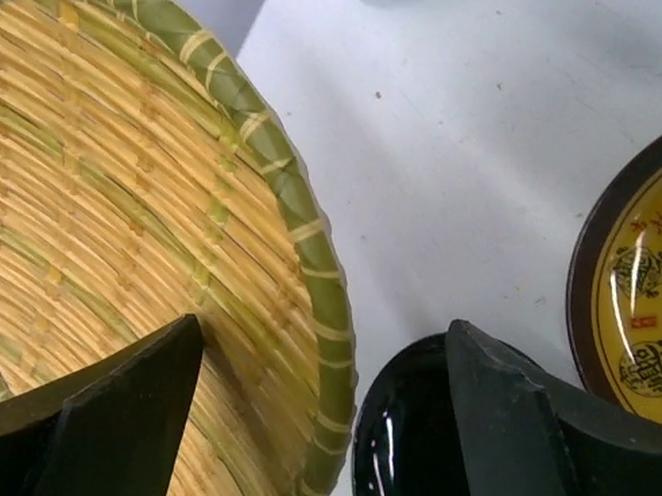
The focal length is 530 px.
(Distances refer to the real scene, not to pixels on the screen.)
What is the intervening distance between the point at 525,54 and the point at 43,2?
240mm

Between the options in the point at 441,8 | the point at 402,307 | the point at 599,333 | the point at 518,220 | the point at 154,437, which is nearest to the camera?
the point at 154,437

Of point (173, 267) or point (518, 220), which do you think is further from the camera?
point (518, 220)

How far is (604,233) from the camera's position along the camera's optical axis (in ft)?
0.736

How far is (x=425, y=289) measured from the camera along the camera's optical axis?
31.5cm

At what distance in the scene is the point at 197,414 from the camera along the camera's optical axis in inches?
5.89

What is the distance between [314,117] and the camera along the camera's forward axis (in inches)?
17.65

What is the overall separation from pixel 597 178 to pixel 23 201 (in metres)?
0.235

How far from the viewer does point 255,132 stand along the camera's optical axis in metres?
0.104

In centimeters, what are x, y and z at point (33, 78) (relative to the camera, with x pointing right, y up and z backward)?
(-8.4, 4.7, -15.2)

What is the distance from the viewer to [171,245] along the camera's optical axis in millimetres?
144

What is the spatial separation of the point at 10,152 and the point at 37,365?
0.248 ft

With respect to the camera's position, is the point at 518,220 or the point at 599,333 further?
the point at 518,220

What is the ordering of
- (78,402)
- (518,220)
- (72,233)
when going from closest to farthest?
(78,402), (72,233), (518,220)

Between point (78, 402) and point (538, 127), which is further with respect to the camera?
point (538, 127)

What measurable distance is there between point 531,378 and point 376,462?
8.81 inches

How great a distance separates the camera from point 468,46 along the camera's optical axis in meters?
0.325

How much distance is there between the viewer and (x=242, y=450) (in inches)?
5.50

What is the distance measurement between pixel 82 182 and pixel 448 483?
226 mm

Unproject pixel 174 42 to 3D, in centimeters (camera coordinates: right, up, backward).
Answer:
(-3.2, 4.2, -11.1)

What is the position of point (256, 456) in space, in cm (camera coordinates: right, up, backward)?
(-1.9, -5.5, -13.6)

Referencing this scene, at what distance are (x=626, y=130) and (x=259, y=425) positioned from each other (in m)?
0.209

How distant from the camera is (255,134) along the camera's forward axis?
4.09 inches
